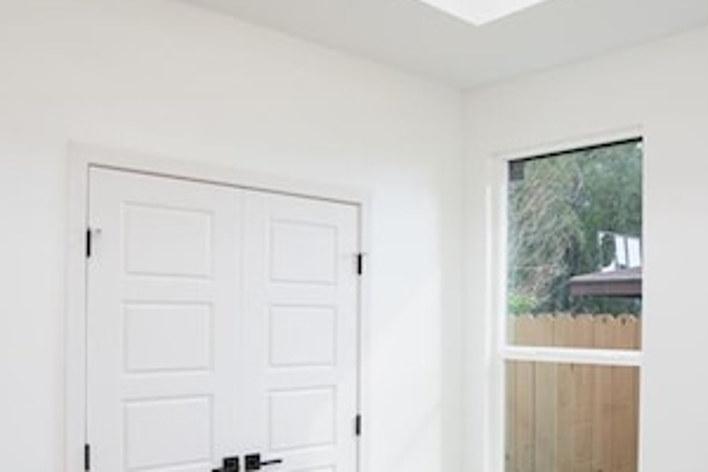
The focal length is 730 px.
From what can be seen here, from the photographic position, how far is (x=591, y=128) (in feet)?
11.6

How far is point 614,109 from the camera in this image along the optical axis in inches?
135

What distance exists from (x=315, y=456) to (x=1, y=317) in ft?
4.79

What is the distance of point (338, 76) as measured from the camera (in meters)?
3.61

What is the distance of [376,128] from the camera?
3.74 m

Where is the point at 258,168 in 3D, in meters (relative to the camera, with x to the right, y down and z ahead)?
(-0.40, -0.28, 3.27)

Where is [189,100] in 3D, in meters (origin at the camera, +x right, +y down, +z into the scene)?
(-0.64, -0.53, 3.10)

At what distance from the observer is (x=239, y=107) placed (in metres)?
3.24

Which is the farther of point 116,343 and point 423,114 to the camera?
point 423,114

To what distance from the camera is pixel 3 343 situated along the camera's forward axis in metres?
2.58

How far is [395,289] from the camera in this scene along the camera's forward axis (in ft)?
12.3

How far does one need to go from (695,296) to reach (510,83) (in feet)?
4.98

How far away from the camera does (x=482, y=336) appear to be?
3.94 meters

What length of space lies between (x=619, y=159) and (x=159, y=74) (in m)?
2.09

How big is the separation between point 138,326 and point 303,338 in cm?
77

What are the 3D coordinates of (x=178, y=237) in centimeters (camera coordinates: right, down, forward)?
(-68, 2, 299)

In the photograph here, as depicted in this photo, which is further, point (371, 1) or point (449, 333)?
point (449, 333)

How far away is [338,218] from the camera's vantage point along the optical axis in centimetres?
352

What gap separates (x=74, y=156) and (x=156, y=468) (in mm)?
1203

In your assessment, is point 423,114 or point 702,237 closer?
point 702,237

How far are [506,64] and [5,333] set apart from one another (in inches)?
99.9
